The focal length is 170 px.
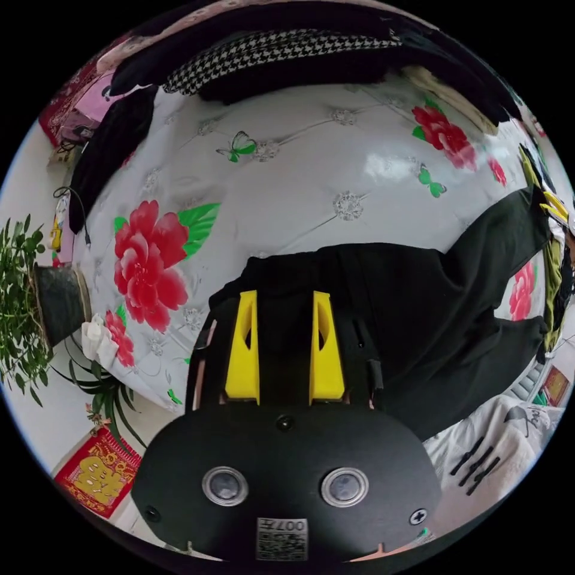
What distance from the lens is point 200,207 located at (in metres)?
0.177

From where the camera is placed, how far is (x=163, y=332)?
21.5 centimetres

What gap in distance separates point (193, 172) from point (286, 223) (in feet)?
0.499

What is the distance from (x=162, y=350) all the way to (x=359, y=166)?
385 millimetres

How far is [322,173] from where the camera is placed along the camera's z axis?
0.520 ft

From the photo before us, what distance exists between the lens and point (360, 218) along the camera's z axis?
163mm

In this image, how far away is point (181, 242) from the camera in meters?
0.186

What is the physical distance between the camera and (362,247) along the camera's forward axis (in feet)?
0.550

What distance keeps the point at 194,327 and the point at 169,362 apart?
0.100 m

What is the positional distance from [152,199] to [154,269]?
4.30 inches

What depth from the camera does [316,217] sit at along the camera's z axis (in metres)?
0.167

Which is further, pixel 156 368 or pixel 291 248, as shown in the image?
pixel 156 368

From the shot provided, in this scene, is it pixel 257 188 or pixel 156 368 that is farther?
pixel 156 368

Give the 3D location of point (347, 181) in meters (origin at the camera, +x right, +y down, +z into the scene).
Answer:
(0.063, -0.123, 0.157)

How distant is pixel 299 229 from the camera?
17.1 cm

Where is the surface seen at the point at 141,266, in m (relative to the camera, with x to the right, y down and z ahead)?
(-0.232, -0.039, 0.200)
